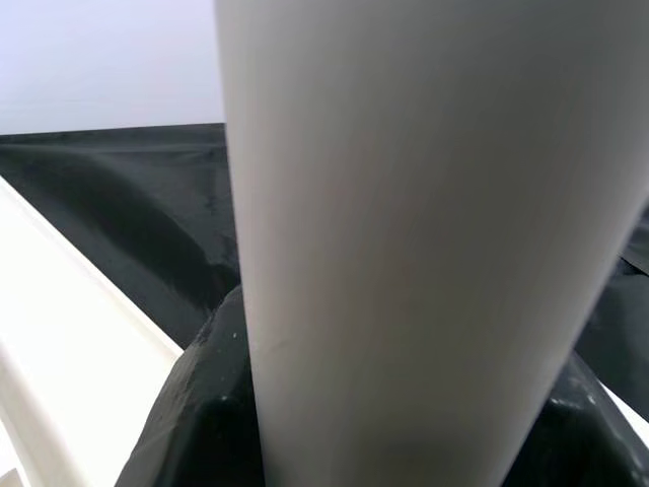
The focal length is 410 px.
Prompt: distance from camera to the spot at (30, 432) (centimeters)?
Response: 19.3 centimeters

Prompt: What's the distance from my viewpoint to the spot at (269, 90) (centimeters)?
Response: 4.6 centimeters

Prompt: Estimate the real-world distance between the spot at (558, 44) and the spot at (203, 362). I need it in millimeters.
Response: 59 millimeters

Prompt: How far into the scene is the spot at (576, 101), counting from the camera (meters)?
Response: 0.041 meters

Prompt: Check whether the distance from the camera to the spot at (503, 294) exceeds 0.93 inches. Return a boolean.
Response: true

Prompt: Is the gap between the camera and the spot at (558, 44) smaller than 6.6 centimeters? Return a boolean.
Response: true

